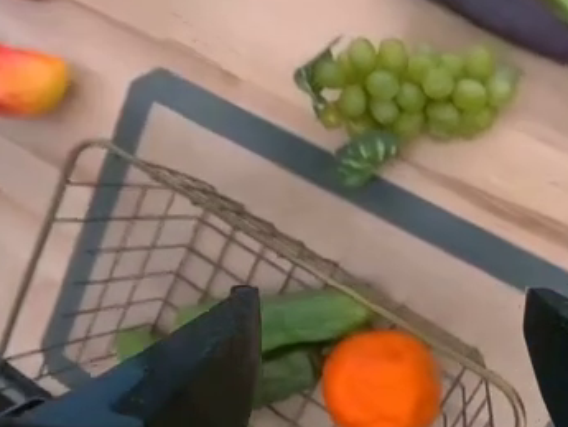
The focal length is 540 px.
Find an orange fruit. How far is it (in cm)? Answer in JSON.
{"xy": [381, 383], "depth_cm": 31.9}
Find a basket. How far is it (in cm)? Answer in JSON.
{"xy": [168, 244], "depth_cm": 43.4}
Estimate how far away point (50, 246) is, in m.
0.474
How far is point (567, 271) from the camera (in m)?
0.343
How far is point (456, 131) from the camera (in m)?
0.339
